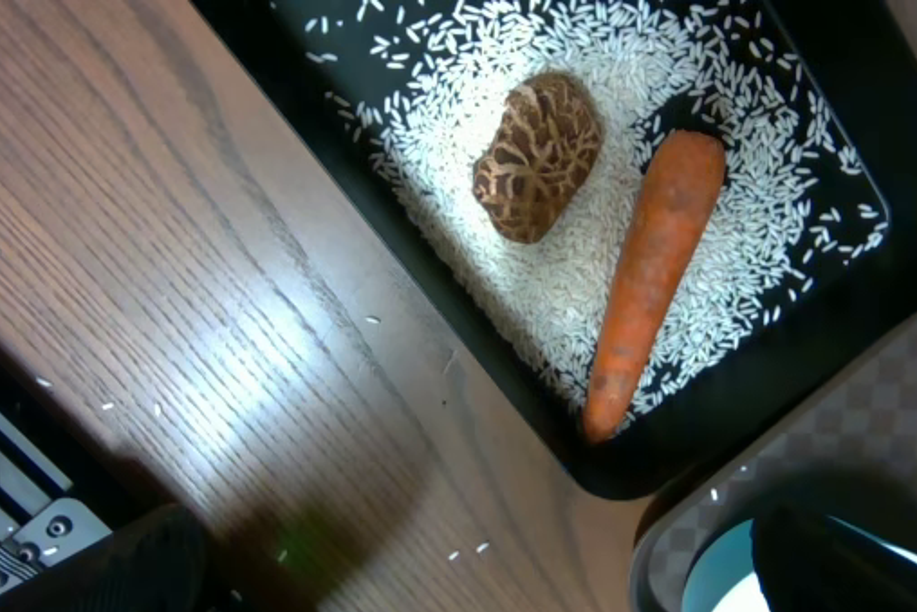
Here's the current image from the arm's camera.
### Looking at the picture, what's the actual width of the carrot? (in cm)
2.4 cm, roughly.

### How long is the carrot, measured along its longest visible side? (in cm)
13.5 cm or so.

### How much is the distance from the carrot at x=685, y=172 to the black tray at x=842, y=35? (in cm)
The distance is about 7.8 cm.

